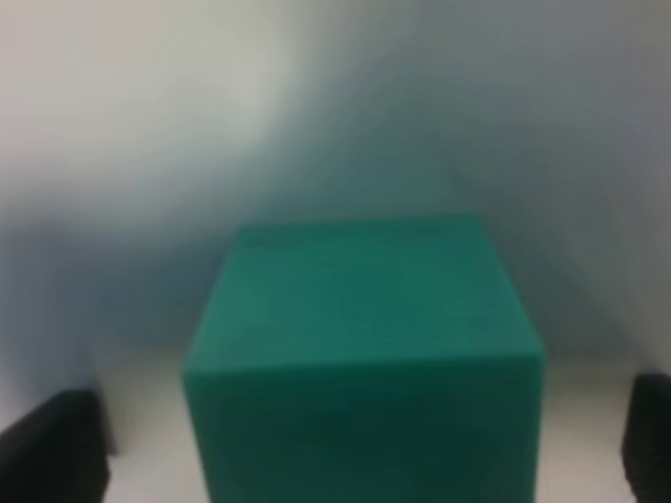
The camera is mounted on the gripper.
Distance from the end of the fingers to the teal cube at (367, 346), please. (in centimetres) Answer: Approx. 4.2 cm.
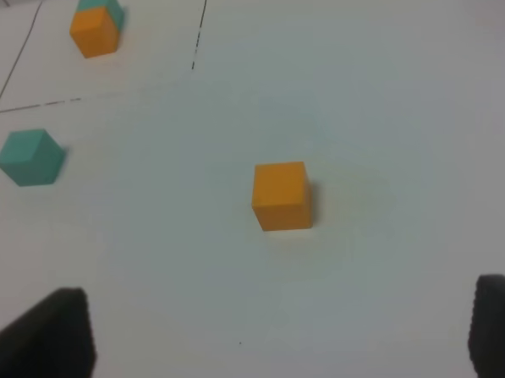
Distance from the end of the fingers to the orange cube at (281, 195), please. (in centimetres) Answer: Approx. 25.7 cm.
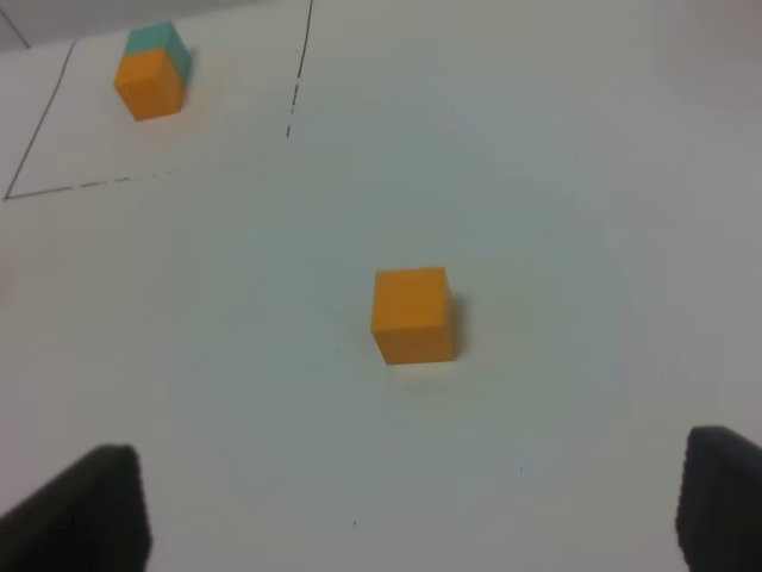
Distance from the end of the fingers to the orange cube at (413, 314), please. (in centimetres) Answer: Approx. 25.8 cm.
